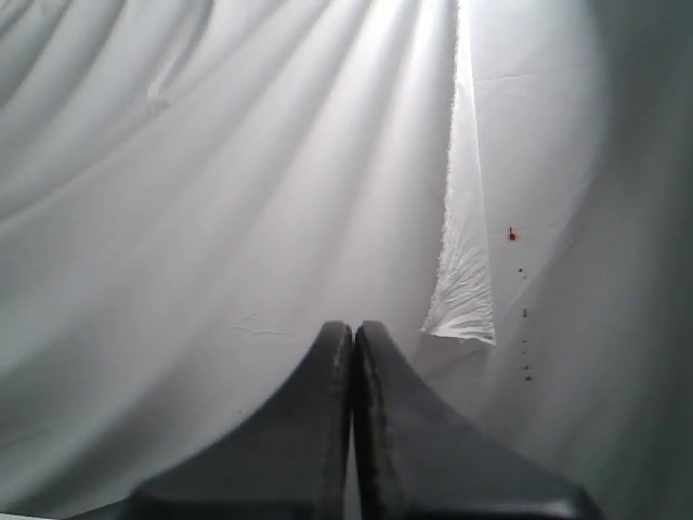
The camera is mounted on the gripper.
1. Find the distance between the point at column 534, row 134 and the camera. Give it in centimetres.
87.6 centimetres
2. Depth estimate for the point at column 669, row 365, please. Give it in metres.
0.873 metres
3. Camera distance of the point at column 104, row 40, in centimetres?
85.3 centimetres
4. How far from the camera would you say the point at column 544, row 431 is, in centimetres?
93.5 centimetres
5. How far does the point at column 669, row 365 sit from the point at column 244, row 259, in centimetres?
73.2 centimetres
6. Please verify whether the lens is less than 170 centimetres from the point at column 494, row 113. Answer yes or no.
yes
